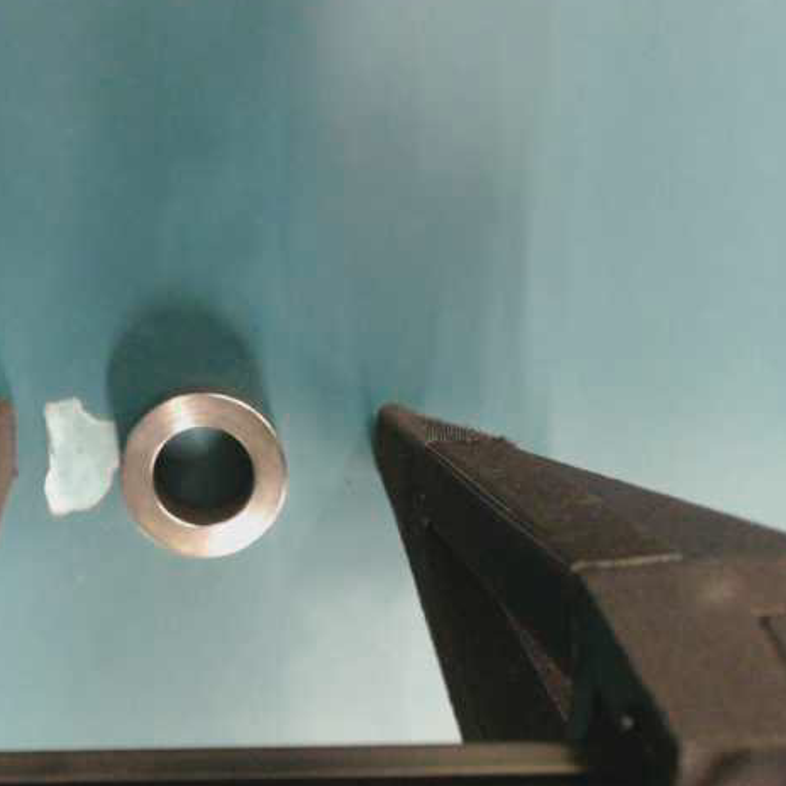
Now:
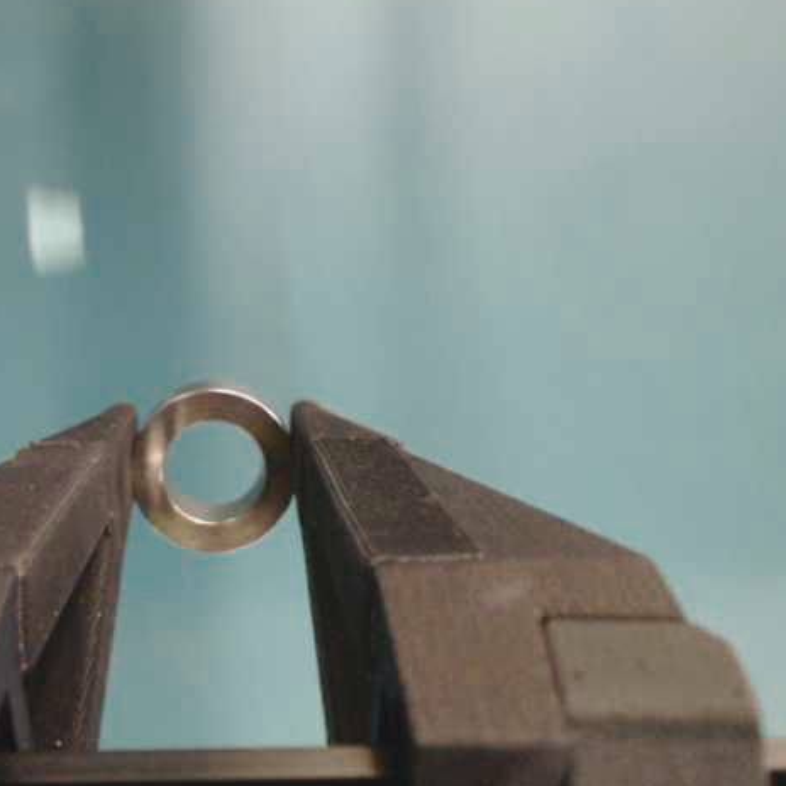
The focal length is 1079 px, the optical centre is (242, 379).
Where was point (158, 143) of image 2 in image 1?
out of view
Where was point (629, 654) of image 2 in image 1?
moved
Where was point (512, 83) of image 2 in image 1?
out of view
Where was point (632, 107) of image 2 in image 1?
out of view
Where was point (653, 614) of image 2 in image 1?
on the gripper
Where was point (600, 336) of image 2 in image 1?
out of view
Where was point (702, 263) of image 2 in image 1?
out of view
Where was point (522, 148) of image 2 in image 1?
out of view
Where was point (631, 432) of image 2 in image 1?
out of view
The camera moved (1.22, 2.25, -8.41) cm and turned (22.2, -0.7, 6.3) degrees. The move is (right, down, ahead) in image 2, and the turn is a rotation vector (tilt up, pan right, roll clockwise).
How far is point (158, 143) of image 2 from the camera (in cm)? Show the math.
Same point in image 1: out of view, so can't triangulate
Estimated depth ≈ 25.0 cm
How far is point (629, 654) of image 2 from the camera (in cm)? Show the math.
Same point in image 1: it moved, so can't triangulate
Estimated depth ≈ 7.2 cm
